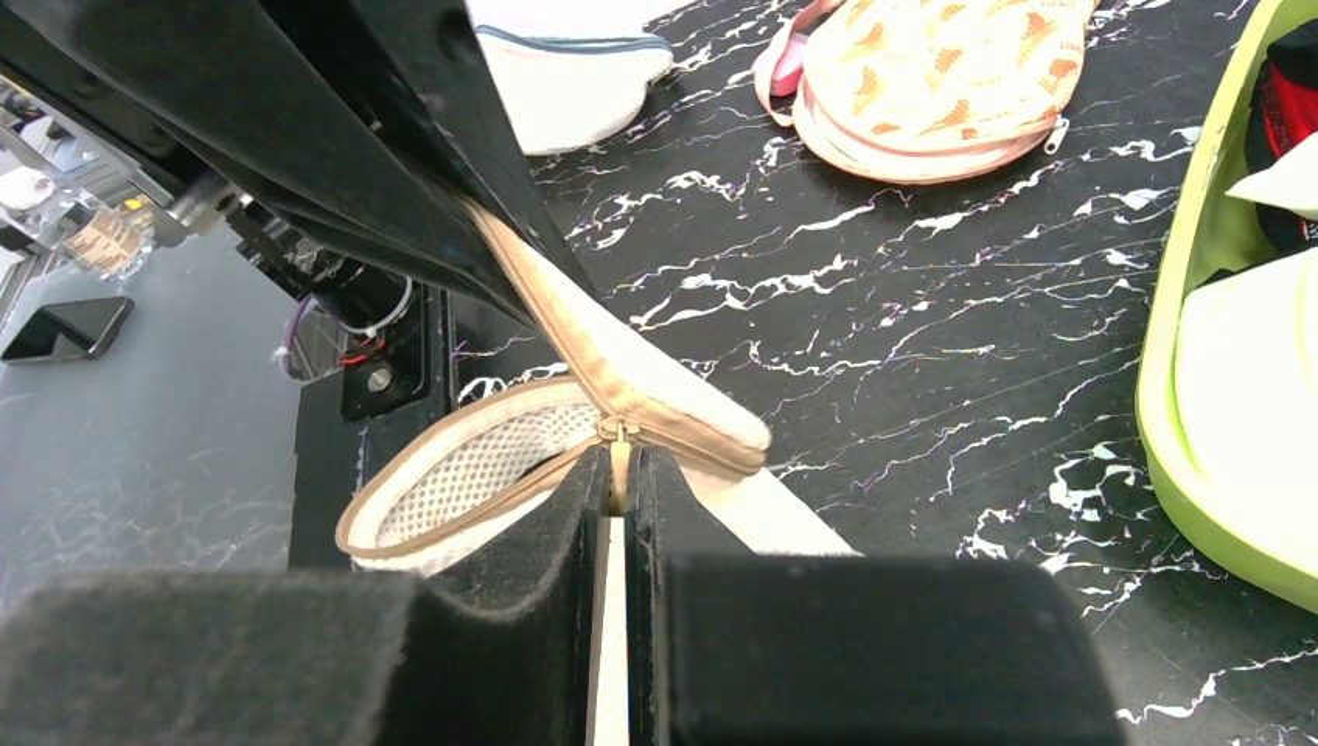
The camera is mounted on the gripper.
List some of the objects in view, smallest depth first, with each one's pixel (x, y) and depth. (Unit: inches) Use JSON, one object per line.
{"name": "white cloth item", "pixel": [1247, 367], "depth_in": 11.6}
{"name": "green plastic basin", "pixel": [1209, 232], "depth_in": 12.7}
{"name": "orange patterned pouch", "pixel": [888, 90], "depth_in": 18.7}
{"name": "white cloth item", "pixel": [558, 95], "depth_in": 21.5}
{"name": "clear plastic bottle", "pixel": [53, 210], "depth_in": 26.2}
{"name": "black smartphone", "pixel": [86, 328], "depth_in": 26.5}

